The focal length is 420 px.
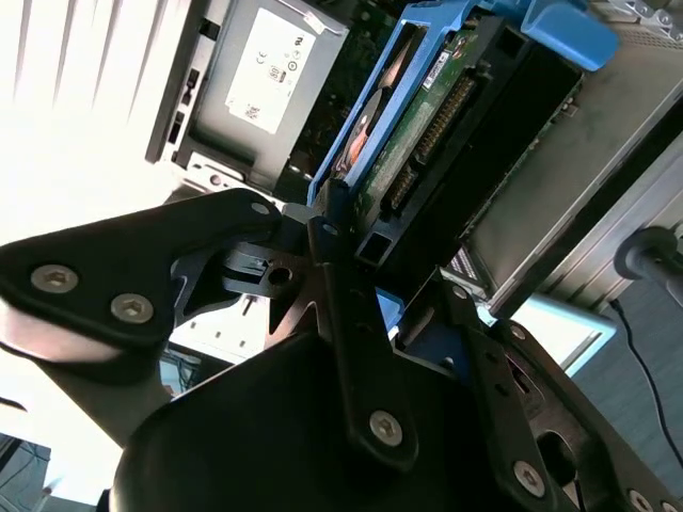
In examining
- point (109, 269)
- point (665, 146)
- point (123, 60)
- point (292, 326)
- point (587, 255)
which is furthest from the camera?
point (587, 255)

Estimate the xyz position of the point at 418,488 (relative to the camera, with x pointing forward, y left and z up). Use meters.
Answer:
(0.066, -0.012, -0.037)

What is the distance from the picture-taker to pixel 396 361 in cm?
8.2

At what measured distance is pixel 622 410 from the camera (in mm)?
2085

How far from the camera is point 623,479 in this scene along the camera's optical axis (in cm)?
8.5

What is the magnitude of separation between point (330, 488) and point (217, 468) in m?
0.017

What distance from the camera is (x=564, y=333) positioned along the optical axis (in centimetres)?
61.6

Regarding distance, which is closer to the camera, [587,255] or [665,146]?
[665,146]

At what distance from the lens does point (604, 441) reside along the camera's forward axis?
9.3 cm

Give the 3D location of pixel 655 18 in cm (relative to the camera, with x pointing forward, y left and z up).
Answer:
(30.5, -22.9, 17.1)

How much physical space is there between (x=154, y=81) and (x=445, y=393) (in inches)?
19.25

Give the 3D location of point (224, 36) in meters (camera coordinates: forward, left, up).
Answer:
(0.297, 0.082, 0.154)

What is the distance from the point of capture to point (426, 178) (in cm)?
11.3

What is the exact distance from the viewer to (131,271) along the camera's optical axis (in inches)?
2.99

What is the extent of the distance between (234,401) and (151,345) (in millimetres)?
16

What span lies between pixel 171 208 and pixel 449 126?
71 millimetres

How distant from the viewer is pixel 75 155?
504 mm

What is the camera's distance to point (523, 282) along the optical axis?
1.282 ft

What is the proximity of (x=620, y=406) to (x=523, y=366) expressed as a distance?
248.5cm

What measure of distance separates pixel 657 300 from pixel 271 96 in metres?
1.973

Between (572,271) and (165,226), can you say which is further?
(572,271)

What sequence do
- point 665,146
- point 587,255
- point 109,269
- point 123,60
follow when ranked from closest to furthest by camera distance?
point 109,269 → point 665,146 → point 123,60 → point 587,255

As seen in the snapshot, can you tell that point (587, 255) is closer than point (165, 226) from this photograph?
No
